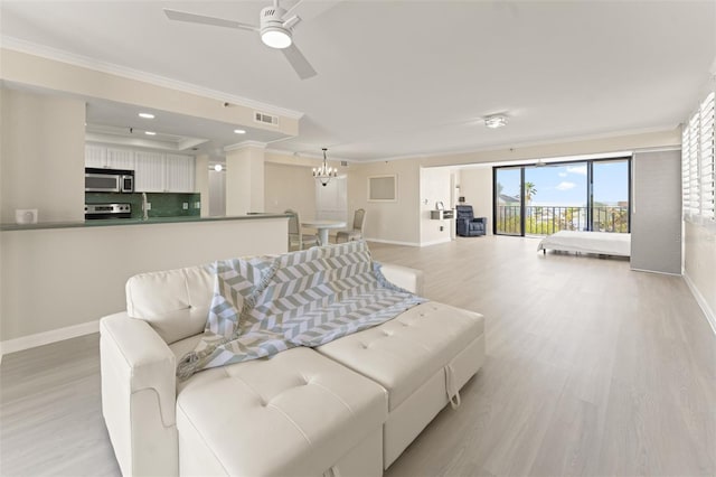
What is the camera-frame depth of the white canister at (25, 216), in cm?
288.9
